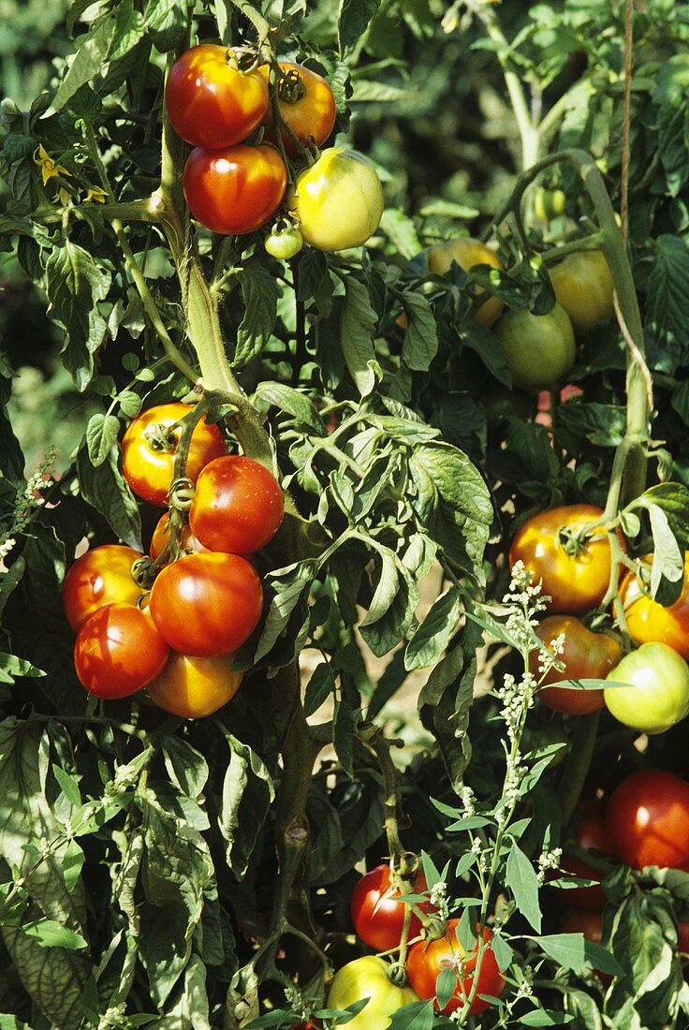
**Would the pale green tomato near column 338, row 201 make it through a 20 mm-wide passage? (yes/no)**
No.

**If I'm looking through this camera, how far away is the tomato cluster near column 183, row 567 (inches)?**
About 40.0 in.

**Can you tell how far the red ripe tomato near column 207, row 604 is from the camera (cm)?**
About 100.3 cm.

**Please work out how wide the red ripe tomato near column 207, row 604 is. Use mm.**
About 64 mm.

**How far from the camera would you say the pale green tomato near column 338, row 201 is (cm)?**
About 105.4 cm.

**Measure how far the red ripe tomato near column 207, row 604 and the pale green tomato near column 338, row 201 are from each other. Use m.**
About 0.250 m.

